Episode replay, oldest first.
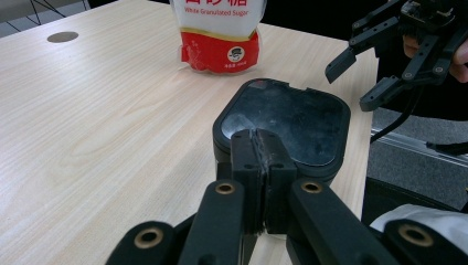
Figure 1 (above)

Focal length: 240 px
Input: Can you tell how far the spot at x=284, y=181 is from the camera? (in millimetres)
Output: 77mm
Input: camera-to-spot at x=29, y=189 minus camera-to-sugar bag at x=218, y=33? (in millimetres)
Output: -90mm
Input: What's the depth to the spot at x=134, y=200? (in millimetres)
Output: 201mm
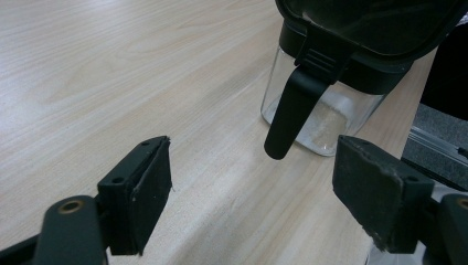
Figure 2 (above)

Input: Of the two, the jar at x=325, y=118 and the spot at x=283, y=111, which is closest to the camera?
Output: The spot at x=283, y=111
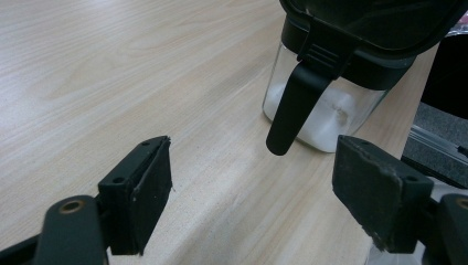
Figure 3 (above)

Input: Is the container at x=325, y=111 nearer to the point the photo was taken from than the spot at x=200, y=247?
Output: No
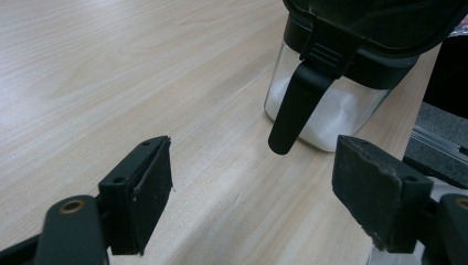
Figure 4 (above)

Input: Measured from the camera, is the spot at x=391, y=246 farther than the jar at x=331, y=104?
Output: No
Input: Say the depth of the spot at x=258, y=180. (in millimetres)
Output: 164mm
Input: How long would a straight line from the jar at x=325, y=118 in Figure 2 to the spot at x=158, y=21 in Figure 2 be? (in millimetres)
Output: 232mm
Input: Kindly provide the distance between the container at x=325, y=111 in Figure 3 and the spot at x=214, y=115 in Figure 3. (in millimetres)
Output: 85mm
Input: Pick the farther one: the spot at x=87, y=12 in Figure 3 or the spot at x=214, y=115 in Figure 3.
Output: The spot at x=87, y=12 in Figure 3
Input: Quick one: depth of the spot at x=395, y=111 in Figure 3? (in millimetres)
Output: 229mm
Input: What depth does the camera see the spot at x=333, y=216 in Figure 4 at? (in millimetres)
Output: 154mm
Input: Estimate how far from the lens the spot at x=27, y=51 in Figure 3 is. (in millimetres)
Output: 219mm
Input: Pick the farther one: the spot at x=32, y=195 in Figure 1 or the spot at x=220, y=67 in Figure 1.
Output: The spot at x=220, y=67 in Figure 1
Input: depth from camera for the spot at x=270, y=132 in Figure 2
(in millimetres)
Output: 147mm
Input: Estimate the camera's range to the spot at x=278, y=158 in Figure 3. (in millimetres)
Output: 178mm
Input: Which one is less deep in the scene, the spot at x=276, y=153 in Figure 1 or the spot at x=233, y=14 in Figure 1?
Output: The spot at x=276, y=153 in Figure 1
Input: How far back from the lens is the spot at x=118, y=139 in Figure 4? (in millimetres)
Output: 171mm
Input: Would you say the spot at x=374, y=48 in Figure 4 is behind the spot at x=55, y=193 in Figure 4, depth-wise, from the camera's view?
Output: No
